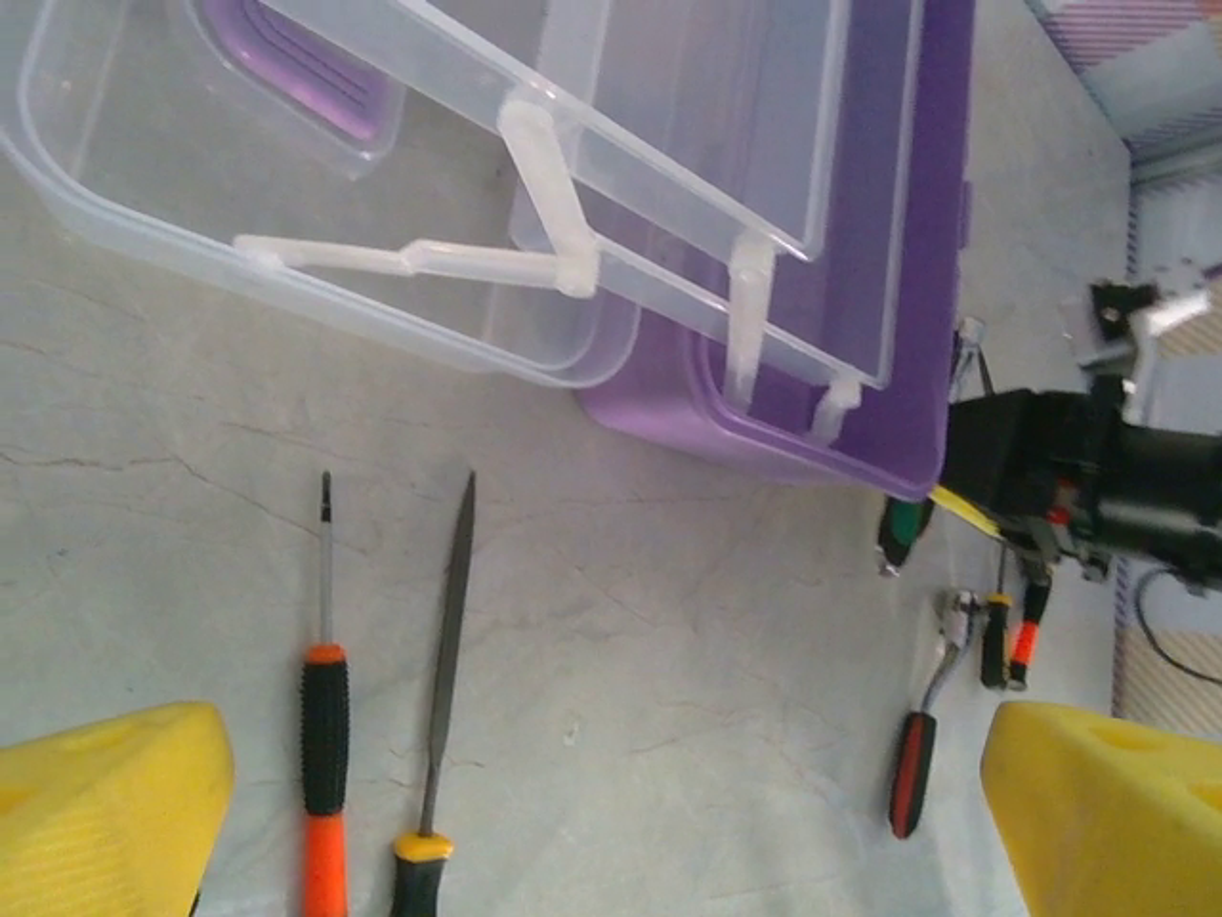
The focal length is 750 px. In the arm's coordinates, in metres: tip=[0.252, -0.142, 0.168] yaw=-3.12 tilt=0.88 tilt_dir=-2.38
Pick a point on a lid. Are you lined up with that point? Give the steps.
Lid: at (382, 211)
Going straight down, the gripper lands at: (242, 631)
Gap right in the image ≈ 0.035 m
Gap up in the image ≈ 0.127 m
Image right, in the arm's axes = (cos(yaw), sin(yaw)) = (cos(-3.12), sin(-3.12)) = (-1.000, -0.022)
Image up, in the arm's axes = (-sin(yaw), cos(yaw)) = (0.022, -1.000)
Move = gap right × image right + gap up × image up = 0.035 × (-1.000, -0.022) + 0.127 × (0.022, -1.000) = (-0.032, -0.128) m
Goal = tip + move = (0.252, -0.142) + (-0.032, -0.128) = (0.220, -0.270) m
Length of the move = √((-0.032)² + (-0.128)²) = 0.132 m
Lined up (within 0.02 m)? 0.132 ≥ 0.02, so no
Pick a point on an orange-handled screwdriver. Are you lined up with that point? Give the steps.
Orange-handled screwdriver: at (321, 736)
Going straight down, the gripper lands at: (242, 631)
Gap right in the image ≈ 0.019 m
Gap up in the image ≈ -0.030 m
Image right, in the arm's axes = (cos(yaw), sin(yaw)) = (cos(-3.12), sin(-3.12)) = (-1.000, -0.022)
Image up, in the arm's axes = (-sin(yaw), cos(yaw)) = (0.022, -1.000)
Move = gap right × image right + gap up × image up = 0.019 × (-1.000, -0.022) + (-0.030) × (0.022, -1.000) = (-0.020, 0.030) m
Goal = tip + move = (0.252, -0.142) + (-0.020, 0.030) = (0.232, -0.112) m
Length of the move = √((-0.020)² + 0.030²) = 0.036 m
Lined up (within 0.02 m)? 0.036 ≥ 0.02, so no
